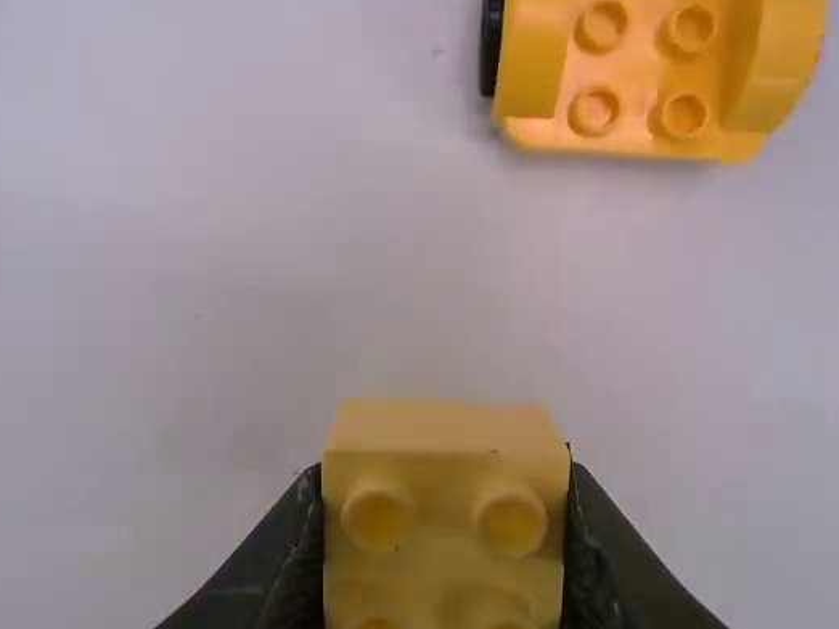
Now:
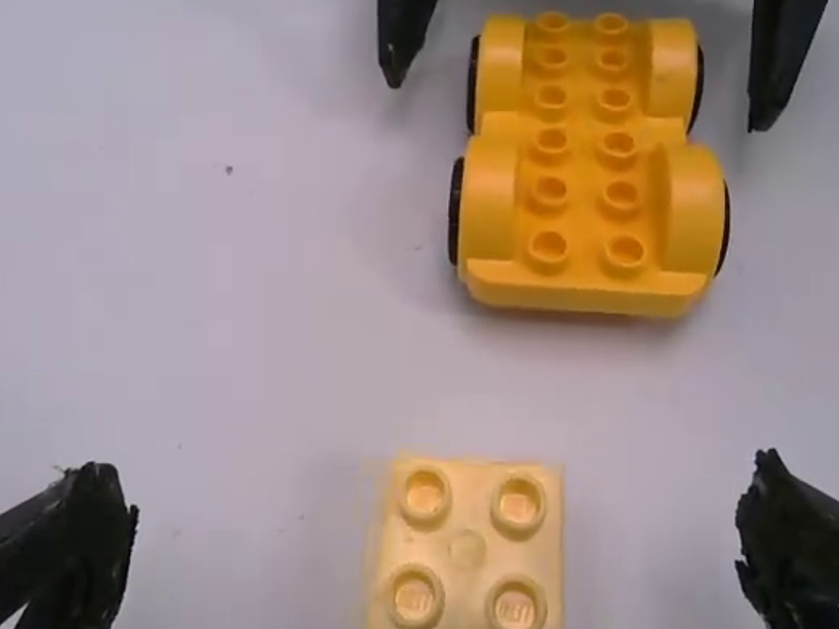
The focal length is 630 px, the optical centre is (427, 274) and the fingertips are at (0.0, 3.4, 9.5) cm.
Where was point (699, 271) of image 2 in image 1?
[766, 130]
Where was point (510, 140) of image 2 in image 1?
out of view
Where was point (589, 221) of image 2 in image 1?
[647, 59]
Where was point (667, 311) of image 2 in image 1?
[717, 159]
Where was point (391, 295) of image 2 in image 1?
[413, 120]
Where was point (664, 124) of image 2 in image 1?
out of view
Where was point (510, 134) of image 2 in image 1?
out of view
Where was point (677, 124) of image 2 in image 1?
out of view
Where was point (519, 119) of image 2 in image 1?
out of view
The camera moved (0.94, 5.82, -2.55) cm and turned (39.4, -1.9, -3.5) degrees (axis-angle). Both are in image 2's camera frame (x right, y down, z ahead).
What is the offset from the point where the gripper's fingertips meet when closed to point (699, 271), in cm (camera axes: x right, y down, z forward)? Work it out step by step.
In image 1: (766, 130)
Lens distortion: small
Corrected for the turn = (766, 130) rotated by (-39.4, 1.9, 3.5) degrees = (825, 616)
Shift in y = 616 - 271 = 345 px
Pixels from centre = 616 - 274 = 342 px
Depth = (focal length · move down - pixels from centre · move ahead) / shift = (630 · 5.82 - 342 · (-2.55)) / 345 = (3666.6 - (-872.1)) / 345 = 4538.7 / 345 = 13.2 cm
Right of the camera = (x - centre x) · depth / focal length = (699 - 427) · 13.2 / 630 = 5.7 cm
Down from the camera = (y - centre y) · depth / focal length = (271 - 274) · 13.2 / 630 = -0.1 cm
From the fingertips = (right, down, depth) - fingertips = (5.7, -0.1, 13.2) - (0.0, 3.4, 9.5) = (5.7, -3.5, 3.7) cm
Between the fingers? no
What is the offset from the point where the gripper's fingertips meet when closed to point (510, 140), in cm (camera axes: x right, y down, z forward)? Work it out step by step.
In image 1: out of view, so can't triangulate
Depth by eye ≈ 14.8 cm
Right of the camera = (x - centre x) · depth / focal length = (510 - 427) · 14.8 / 630 = 1.9 cm
Down from the camera = (y - centre y) · depth / focal length = (140 - 274) · 14.8 / 630 = -3.1 cm
From the fingertips = (right, down, depth) - fingertips = (1.9, -3.1, 14.8) - (0.0, 3.4, 9.5) = (1.9, -6.5, 5.3) cm
Between the fingers? no
